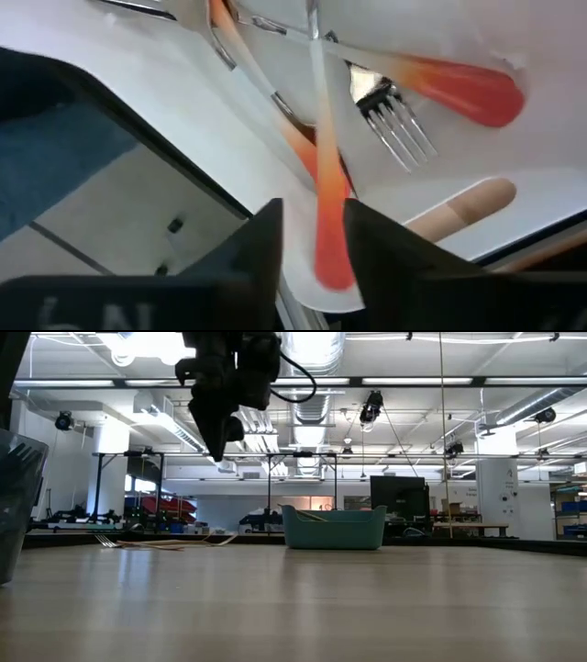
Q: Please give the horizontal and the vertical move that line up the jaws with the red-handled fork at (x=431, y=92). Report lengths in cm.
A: Move 5.9 centimeters right and 3.7 centimeters up to align with the red-handled fork at (x=431, y=92).
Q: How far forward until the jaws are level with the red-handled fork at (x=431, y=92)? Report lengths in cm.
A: Still 5.5 centimeters.
